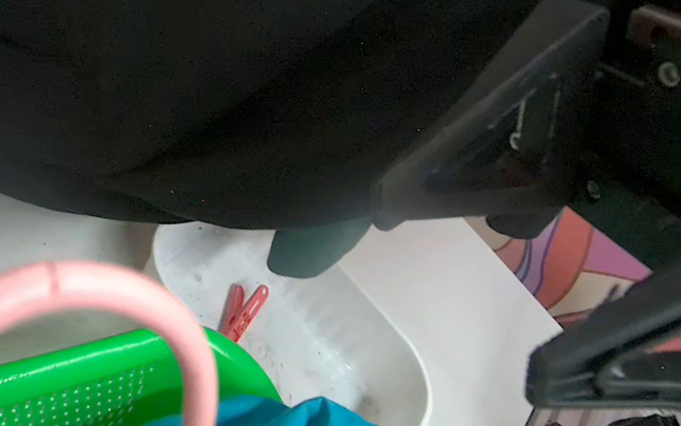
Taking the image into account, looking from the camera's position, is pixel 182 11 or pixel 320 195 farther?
pixel 320 195

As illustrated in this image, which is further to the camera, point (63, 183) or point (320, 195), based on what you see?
point (63, 183)

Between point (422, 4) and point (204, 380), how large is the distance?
28.8cm

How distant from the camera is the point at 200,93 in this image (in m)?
0.35

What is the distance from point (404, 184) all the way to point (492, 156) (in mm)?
40

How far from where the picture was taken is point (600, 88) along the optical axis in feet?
0.70

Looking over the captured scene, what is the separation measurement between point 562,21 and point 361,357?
39.2cm

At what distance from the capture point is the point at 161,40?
1.090 feet

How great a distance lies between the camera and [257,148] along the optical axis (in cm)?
36.0

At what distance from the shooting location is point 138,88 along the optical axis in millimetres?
353

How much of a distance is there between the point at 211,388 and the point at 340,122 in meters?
0.28

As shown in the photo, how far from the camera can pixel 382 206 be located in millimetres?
188

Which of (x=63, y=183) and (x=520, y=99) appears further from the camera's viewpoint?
(x=63, y=183)

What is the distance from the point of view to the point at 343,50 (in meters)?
0.34

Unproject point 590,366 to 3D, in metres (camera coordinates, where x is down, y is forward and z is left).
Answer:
(0.031, 0.149, -0.052)

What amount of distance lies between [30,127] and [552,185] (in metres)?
0.33

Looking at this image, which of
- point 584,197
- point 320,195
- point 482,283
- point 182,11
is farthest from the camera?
point 482,283

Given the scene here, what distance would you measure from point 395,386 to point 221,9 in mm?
344

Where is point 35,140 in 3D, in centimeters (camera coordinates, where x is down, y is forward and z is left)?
(-4.9, 37.5, 21.9)

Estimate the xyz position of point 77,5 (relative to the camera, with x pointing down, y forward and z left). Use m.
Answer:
(-0.127, 0.340, 0.169)

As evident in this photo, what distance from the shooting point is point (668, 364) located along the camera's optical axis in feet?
0.53

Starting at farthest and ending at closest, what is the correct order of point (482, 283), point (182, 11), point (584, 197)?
1. point (482, 283)
2. point (182, 11)
3. point (584, 197)

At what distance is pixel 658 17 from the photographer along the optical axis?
196mm
